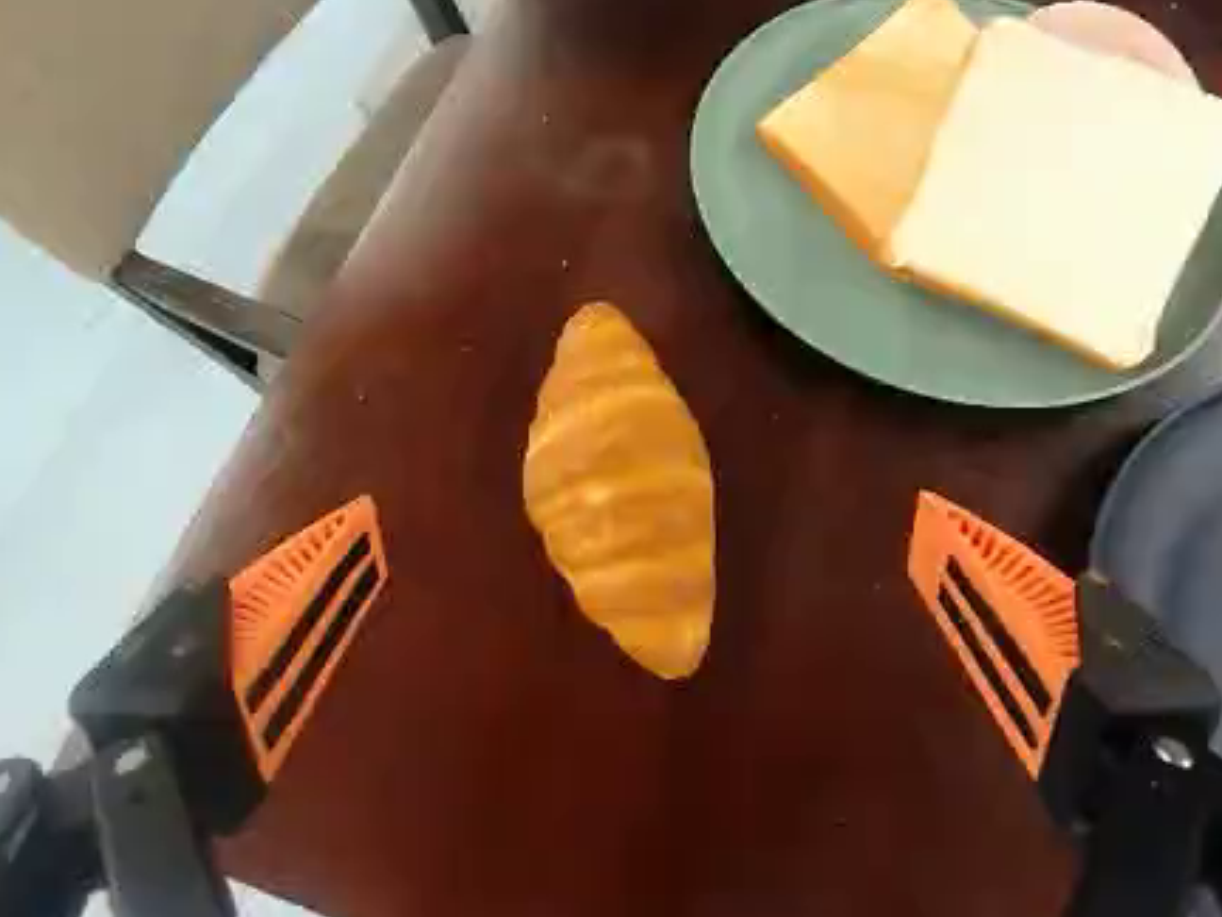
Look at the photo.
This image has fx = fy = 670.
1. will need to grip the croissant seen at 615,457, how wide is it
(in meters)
Best guess: 0.067 meters.
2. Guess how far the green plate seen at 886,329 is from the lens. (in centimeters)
The green plate seen at 886,329 sits about 29.8 centimeters away.
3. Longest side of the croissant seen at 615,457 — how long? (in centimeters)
It measures roughly 12.7 centimeters.
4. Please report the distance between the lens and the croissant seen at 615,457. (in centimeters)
Depth: 23.1 centimeters.
